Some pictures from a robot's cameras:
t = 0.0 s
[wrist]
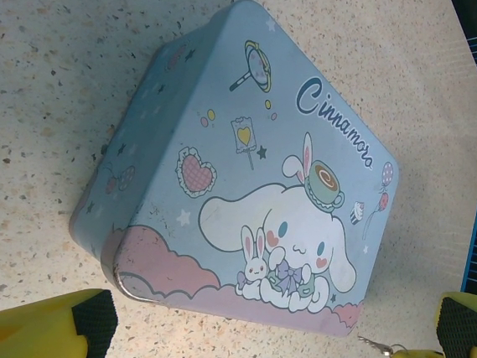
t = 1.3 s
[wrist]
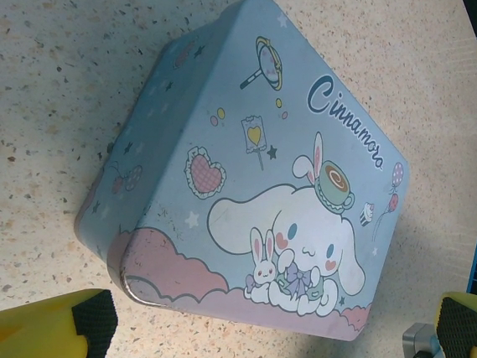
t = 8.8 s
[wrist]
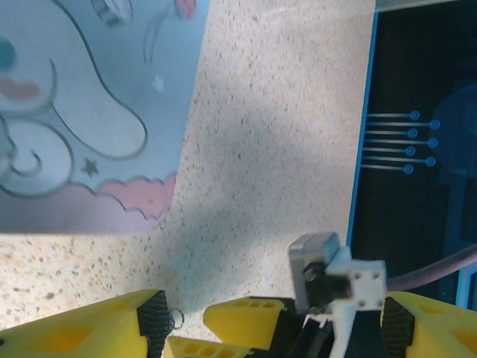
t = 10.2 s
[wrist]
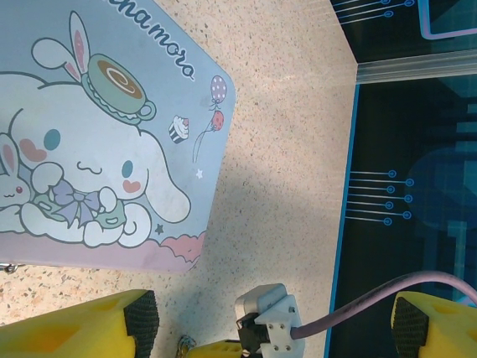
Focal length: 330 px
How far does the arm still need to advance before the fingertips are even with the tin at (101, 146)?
Around 2.5 inches
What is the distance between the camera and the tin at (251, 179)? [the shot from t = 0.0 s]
Around 5.7 inches
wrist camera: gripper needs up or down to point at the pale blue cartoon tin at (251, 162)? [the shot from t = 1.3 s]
Up
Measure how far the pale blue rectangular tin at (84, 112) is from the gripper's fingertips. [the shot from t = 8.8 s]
Around 3.3 inches
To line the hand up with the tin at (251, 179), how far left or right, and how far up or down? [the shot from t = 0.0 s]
Left: 0.4 inches and up: 0.4 inches
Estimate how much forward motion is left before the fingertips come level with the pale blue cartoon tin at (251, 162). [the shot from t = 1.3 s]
Around 2.3 inches
